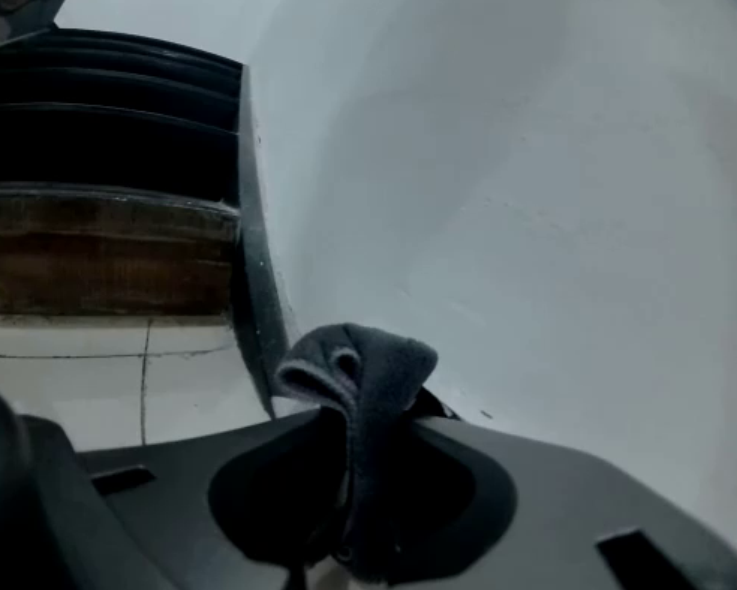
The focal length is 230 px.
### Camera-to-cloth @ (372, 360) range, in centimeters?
9.9 cm

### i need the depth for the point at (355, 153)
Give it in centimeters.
17.3 cm

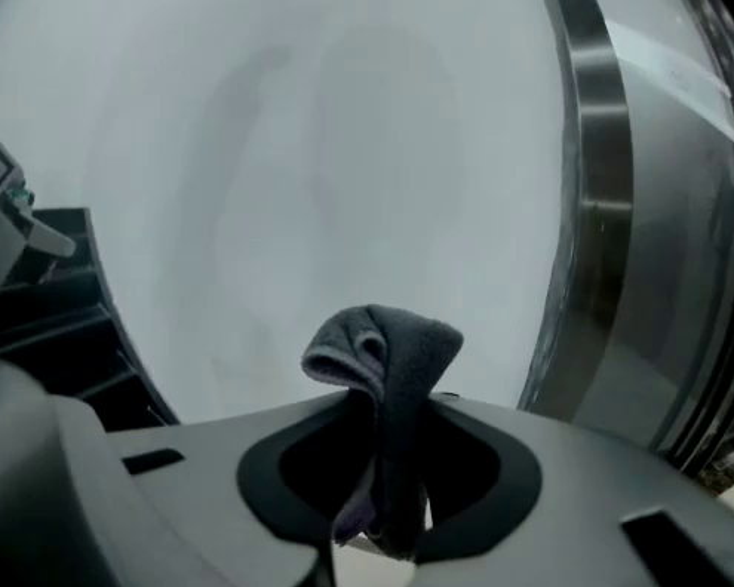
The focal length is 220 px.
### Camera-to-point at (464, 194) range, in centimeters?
22.1 cm

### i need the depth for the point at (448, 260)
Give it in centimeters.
24.3 cm

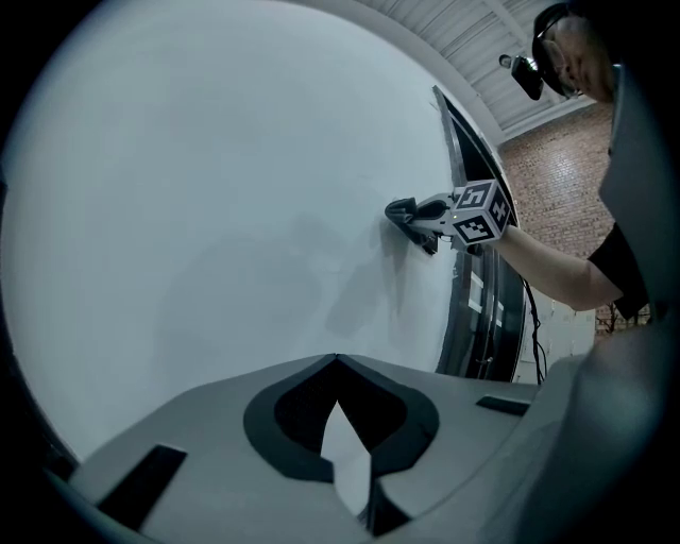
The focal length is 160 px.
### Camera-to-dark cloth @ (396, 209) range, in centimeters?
32.1 cm

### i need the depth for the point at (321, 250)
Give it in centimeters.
27.8 cm

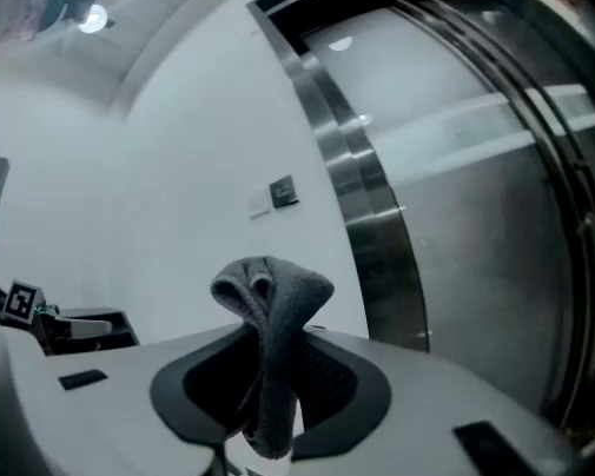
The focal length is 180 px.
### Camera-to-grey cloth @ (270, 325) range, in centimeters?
8.8 cm

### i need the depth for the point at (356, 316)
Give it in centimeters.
41.8 cm

